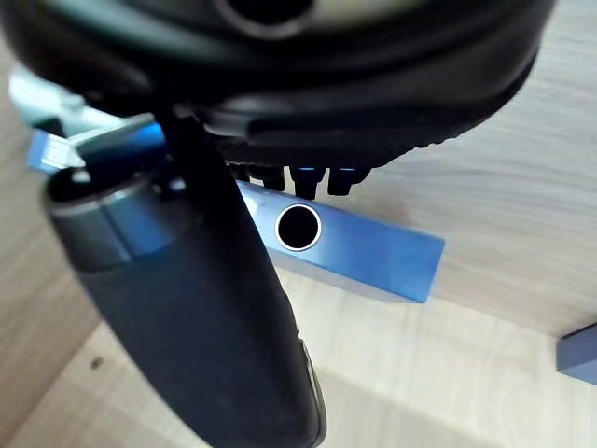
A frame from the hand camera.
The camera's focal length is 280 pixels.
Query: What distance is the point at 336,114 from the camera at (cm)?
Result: Approx. 5.1 cm.
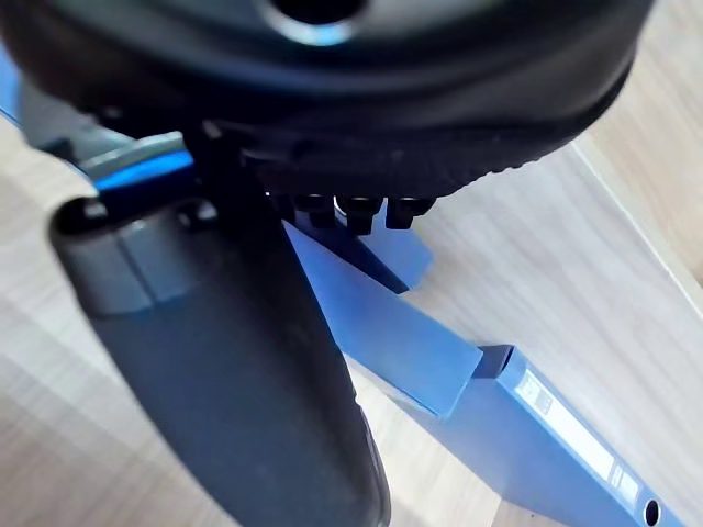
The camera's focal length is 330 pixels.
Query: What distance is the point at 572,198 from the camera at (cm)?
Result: Approx. 16.6 cm.
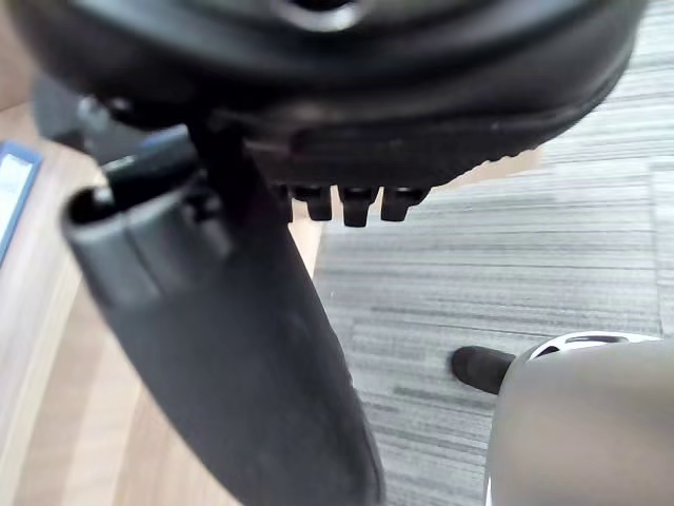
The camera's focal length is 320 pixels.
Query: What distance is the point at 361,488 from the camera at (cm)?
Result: Approx. 8.1 cm.
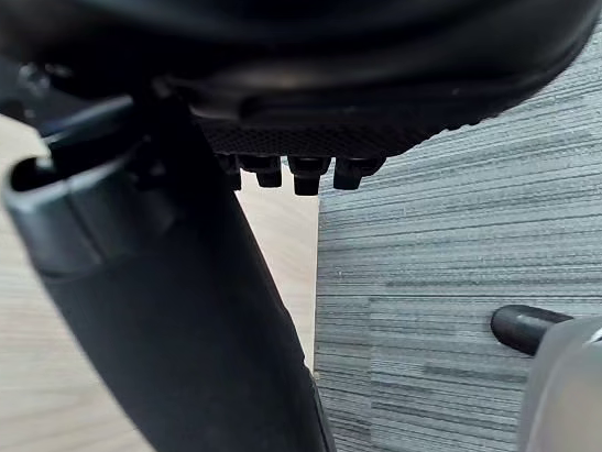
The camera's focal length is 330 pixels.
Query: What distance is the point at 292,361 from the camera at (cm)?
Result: Approx. 7.4 cm.
